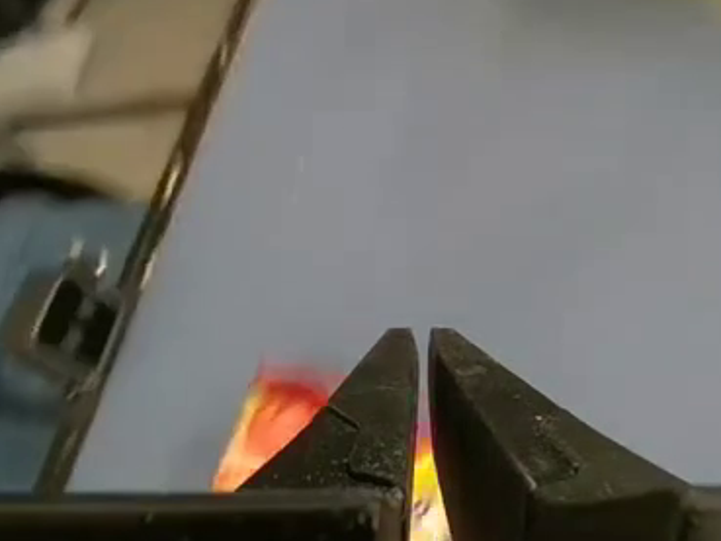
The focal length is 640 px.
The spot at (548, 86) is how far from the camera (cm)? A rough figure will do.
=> ~33 centimetres
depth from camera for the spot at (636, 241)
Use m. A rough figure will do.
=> ~0.27 metres
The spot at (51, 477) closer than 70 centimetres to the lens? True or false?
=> True
